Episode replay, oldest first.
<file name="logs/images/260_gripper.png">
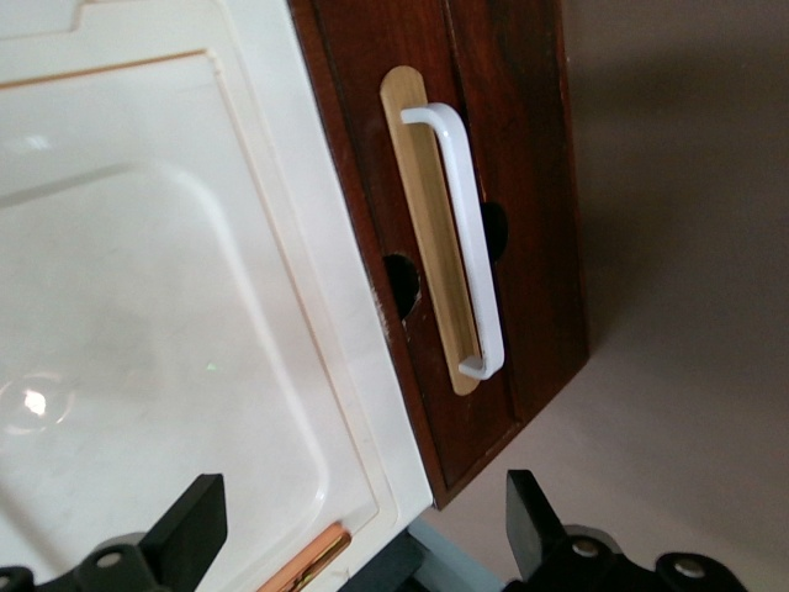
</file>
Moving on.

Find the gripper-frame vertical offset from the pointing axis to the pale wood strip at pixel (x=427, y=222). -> In the end effector frame, the vertical misalignment between the approach axis and the pale wood strip at pixel (x=427, y=222) is 0.079 metres up.
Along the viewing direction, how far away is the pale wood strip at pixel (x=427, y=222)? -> In camera coordinates, the pale wood strip at pixel (x=427, y=222) has a depth of 0.273 metres.
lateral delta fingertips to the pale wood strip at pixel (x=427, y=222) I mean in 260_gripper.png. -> The left-right offset of the pale wood strip at pixel (x=427, y=222) with respect to the end effector is 0.029 metres right.
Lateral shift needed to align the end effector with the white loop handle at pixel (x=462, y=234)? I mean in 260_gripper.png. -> Measured left/right from the fingertips, the white loop handle at pixel (x=462, y=234) sits 0.048 metres right.
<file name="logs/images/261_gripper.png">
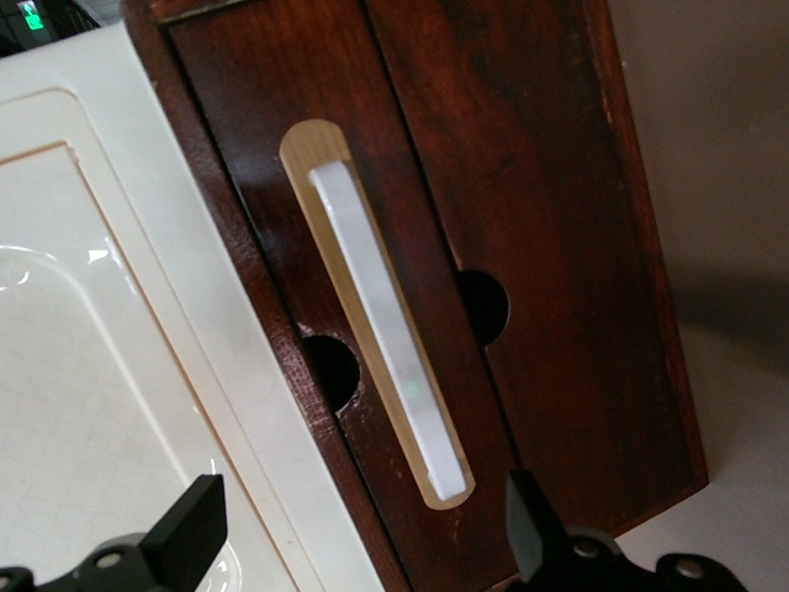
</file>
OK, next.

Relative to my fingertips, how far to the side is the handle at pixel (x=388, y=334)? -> Centering the tool tip on the handle at pixel (x=388, y=334) calls for a sideways translation of 0.008 metres right.
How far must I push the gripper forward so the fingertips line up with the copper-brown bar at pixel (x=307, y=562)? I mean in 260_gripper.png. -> In the gripper's forward direction, the gap from the tips to the copper-brown bar at pixel (x=307, y=562) measures 0.086 metres.
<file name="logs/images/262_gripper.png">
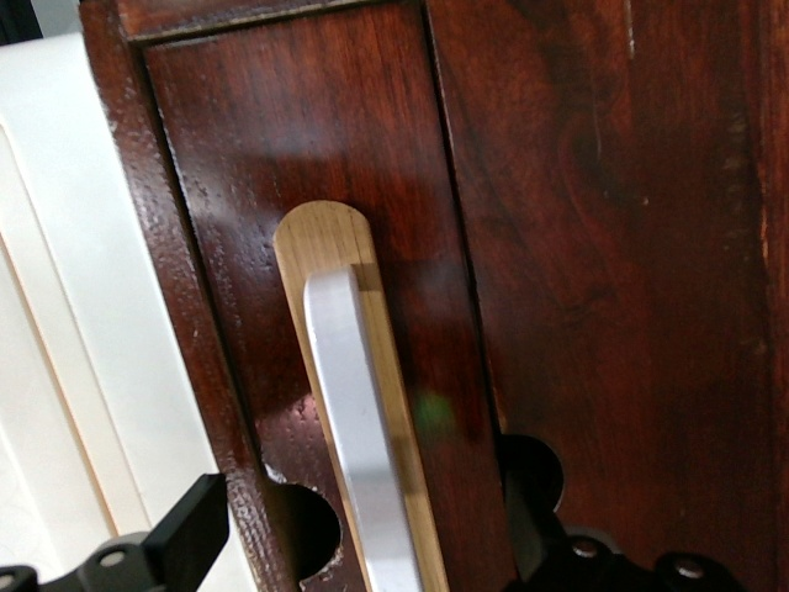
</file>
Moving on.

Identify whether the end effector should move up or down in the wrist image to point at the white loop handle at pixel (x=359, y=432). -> In the camera picture, the vertical way to aim at the white loop handle at pixel (x=359, y=432) is up.
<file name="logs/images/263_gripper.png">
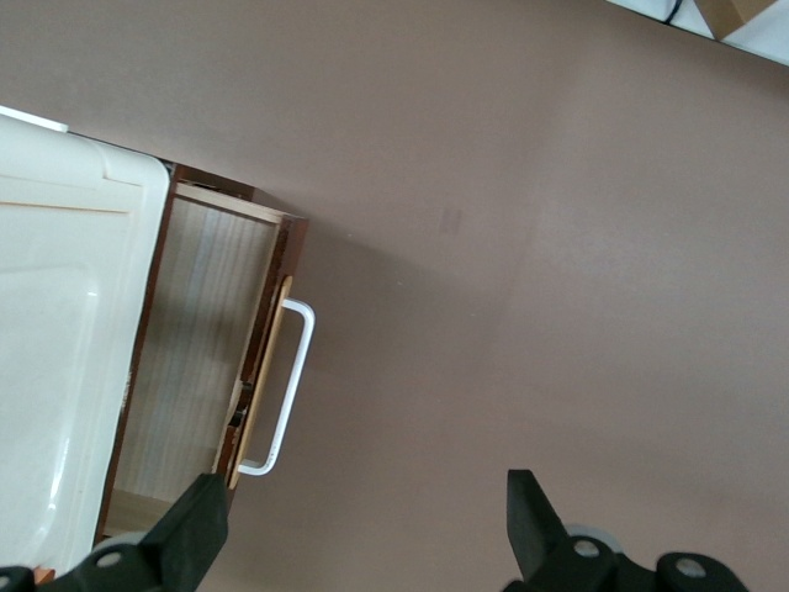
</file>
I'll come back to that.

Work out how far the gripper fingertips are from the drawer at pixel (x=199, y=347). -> The separation between the fingertips and the drawer at pixel (x=199, y=347) measures 0.319 metres.
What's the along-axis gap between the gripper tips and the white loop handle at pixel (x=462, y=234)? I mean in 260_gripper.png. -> For the fingertips to be even with the white loop handle at pixel (x=462, y=234), the arm must advance 0.108 metres.
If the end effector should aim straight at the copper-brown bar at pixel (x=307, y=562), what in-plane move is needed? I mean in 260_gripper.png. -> To point right at the copper-brown bar at pixel (x=307, y=562), I need to shift 0.038 metres left and 0.108 metres down.
